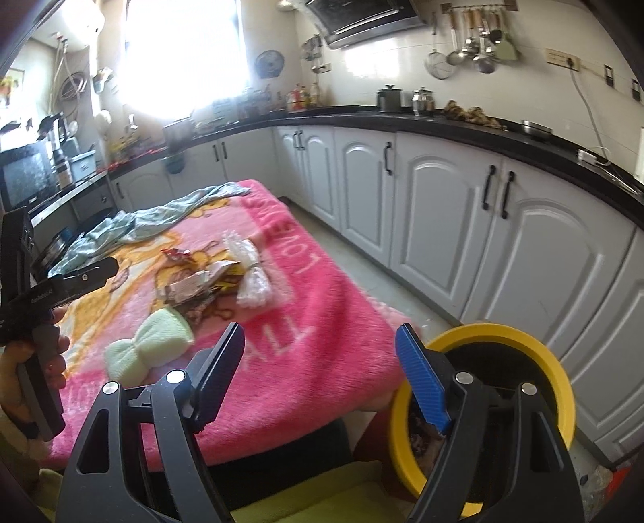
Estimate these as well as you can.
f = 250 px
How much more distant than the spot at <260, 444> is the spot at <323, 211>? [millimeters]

1283mm

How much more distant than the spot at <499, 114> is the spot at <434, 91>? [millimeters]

240mm

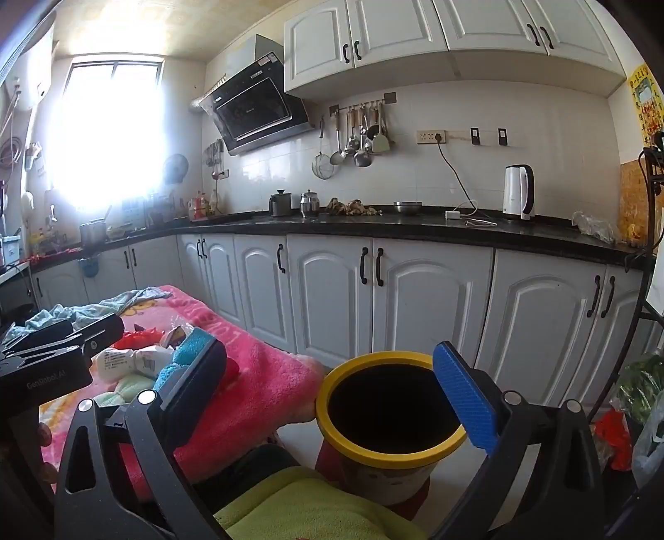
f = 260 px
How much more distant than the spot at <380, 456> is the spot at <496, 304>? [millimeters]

371mm

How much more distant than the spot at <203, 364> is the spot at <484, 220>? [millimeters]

768mm

